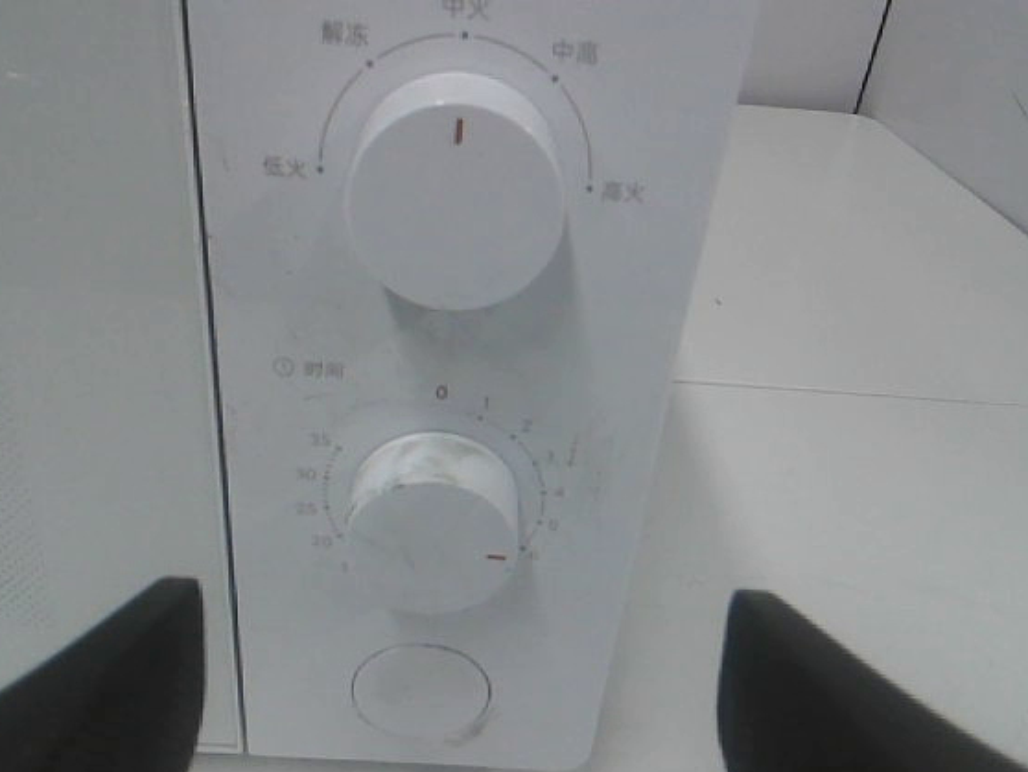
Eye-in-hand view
To grasp the power knob at pixel <452, 190>, the gripper must open about 1.4 inches.
Comparing the power knob at pixel <452, 190> with the timer knob at pixel <432, 522>, the object at greater depth is the timer knob.
Measured in 3D, the distance from the timer knob at pixel <432, 522> to the power knob at pixel <452, 190> is 2.7 inches.
